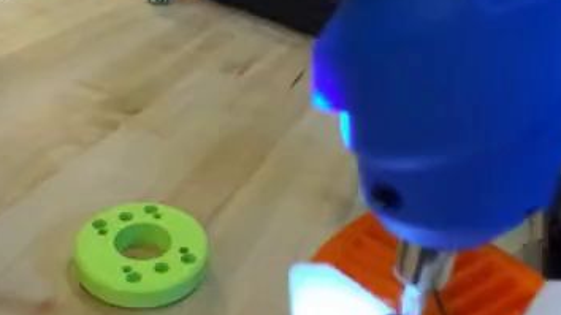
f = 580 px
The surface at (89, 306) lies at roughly 13.9 inches from the camera.
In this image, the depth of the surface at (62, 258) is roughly 15.1 inches.
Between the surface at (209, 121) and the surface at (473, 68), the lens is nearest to the surface at (473, 68).
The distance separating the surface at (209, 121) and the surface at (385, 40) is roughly 19.2 inches.
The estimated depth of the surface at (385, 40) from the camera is 3.6 inches.
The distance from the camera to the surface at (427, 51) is 3.5 inches.
